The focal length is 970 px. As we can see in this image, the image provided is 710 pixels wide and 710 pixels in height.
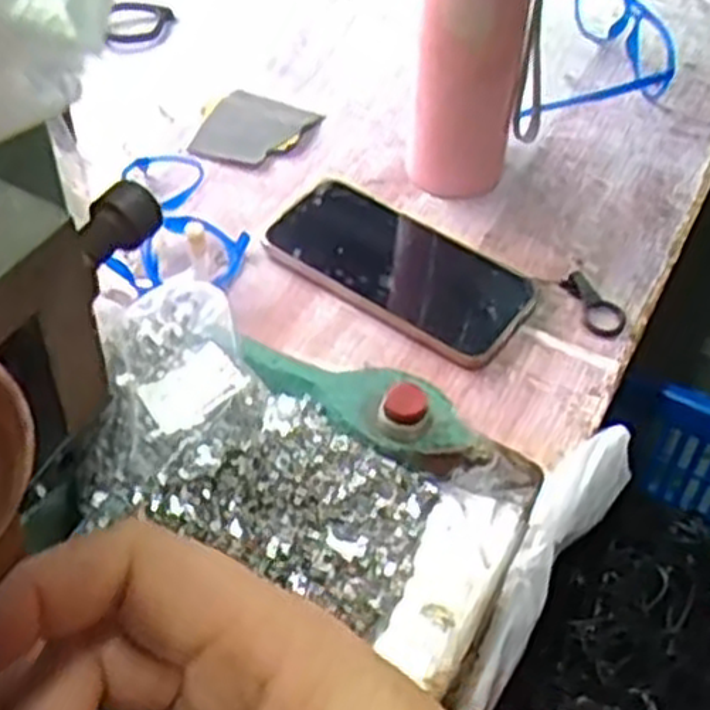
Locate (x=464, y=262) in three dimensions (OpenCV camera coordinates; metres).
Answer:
(0.067, -0.057, 0.600)

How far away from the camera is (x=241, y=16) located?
123.4 cm

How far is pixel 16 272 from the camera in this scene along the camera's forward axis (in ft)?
0.47

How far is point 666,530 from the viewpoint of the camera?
95.4cm

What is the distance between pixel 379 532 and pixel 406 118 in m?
0.38

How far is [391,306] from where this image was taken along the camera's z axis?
0.57m

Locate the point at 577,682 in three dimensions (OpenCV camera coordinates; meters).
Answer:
(0.175, 0.257, 0.786)

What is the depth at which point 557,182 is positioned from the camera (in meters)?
0.66

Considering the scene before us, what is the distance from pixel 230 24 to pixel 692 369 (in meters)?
0.90

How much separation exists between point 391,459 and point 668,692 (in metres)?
0.50

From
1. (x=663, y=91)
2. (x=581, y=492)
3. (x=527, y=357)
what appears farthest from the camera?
(x=663, y=91)

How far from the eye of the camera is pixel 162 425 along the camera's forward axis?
1.327 ft

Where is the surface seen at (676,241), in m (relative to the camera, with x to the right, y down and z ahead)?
(0.205, -0.073, 0.622)

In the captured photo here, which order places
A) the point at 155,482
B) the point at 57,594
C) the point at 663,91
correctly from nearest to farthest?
the point at 57,594 → the point at 155,482 → the point at 663,91

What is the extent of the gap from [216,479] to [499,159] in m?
0.33

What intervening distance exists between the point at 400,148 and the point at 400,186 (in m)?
0.04

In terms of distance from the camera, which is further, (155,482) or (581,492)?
(581,492)

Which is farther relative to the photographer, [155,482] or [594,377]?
[594,377]

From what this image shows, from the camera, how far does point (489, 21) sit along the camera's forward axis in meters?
0.55

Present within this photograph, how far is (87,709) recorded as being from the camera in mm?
211

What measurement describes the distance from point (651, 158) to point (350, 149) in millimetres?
208

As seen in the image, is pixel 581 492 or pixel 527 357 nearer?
pixel 581 492

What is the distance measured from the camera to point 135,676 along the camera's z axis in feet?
0.71
